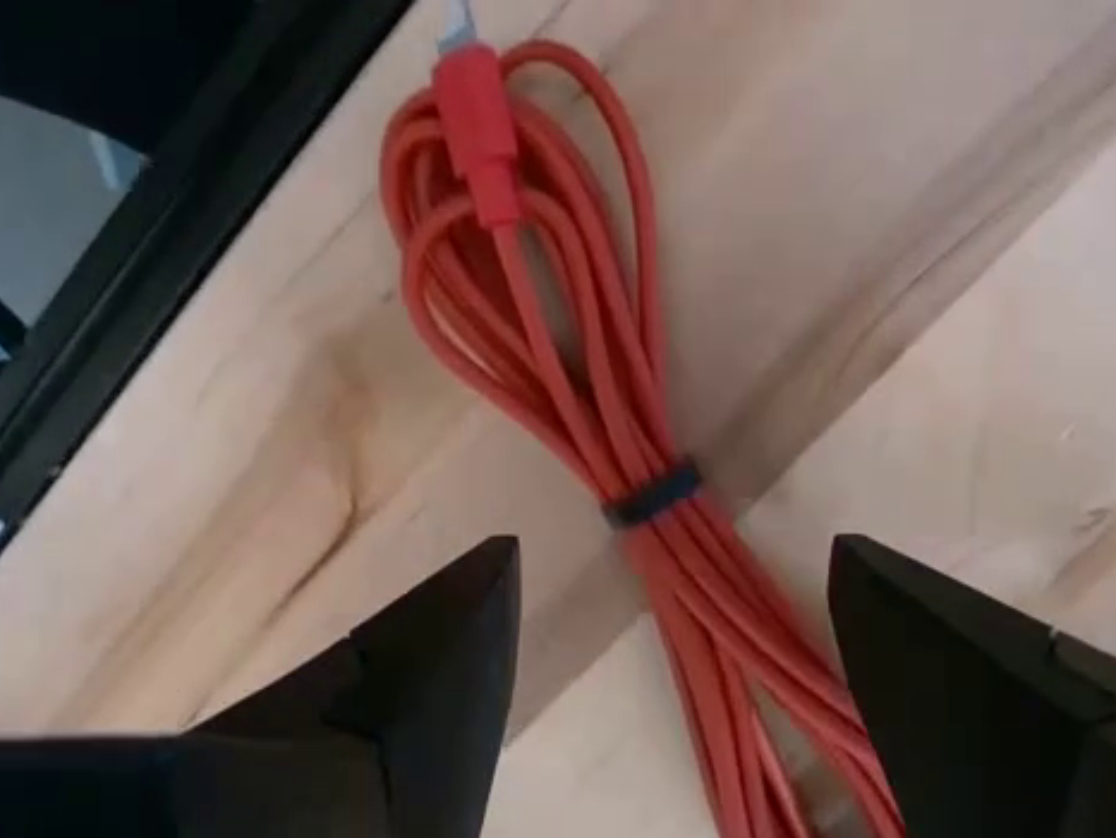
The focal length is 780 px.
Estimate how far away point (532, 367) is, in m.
0.109
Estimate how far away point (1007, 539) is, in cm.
11.1
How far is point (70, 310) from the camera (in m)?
0.134
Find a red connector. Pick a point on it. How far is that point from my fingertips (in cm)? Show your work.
Where the fingertips would meet: pixel (690, 565), depth ~ 10.9 cm
Red connector: pixel (468, 73), depth ~ 10.0 cm
Forward = object depth - fingertip depth = 10.0 - 10.9 = -0.9 cm
Right of the fingertips ~ -3.0 cm
Down from the fingertips ~ -6.5 cm
Total distance = sqrt(forward**2 + right**2 + down**2) = sqrt((-0.9)**2 + (-3.0)**2 + (-6.5)**2) = 7.2 cm
